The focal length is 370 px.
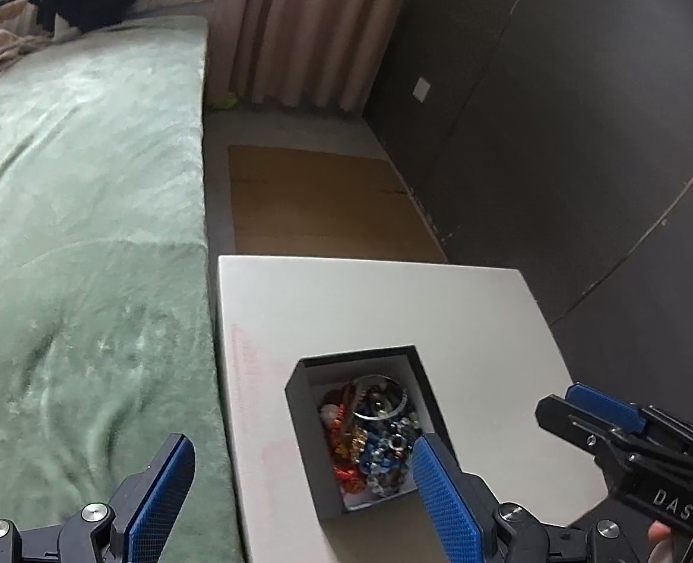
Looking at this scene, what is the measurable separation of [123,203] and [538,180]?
93.1 centimetres

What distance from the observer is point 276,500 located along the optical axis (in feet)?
0.767

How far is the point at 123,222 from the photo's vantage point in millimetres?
357

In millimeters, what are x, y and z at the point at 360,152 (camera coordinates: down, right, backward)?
(-558, 72, -1520)

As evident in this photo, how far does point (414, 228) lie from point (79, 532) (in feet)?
4.219

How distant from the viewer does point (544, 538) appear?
2.37 inches

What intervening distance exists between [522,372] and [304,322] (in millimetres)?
273

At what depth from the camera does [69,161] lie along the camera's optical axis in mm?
399

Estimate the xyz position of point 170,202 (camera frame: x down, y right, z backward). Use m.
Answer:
(-0.102, -0.209, -0.401)

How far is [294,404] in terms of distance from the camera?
27.4 cm

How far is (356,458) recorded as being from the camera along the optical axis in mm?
253

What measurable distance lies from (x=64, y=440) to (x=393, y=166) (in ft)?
5.002

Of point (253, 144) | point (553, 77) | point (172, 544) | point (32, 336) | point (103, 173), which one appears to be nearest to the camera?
point (172, 544)

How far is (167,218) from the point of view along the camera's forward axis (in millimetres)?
381

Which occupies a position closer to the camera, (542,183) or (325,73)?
(542,183)

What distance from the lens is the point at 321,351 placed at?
1.096 feet

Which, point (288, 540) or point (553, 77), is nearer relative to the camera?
point (288, 540)

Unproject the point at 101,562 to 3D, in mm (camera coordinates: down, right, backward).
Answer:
(57, -50, -46)

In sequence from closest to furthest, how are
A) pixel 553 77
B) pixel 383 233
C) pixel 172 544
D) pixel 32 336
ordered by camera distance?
pixel 172 544, pixel 32 336, pixel 553 77, pixel 383 233

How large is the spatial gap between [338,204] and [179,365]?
1010mm

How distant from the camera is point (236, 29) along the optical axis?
114.7 centimetres

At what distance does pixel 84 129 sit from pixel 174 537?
0.609 meters

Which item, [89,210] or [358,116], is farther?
[358,116]
